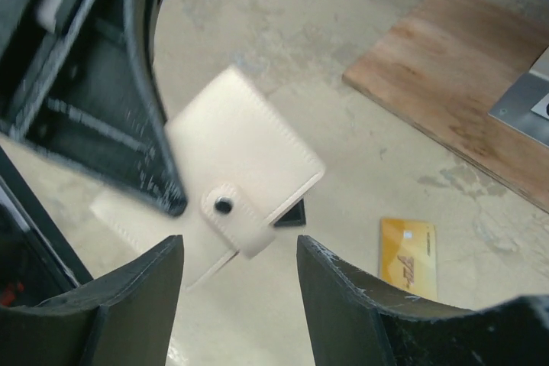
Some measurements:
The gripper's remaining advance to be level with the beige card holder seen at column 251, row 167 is 4.7 cm.
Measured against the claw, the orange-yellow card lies right.
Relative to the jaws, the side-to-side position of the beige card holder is 0.7 cm right.
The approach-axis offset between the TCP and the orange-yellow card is 10.5 cm.
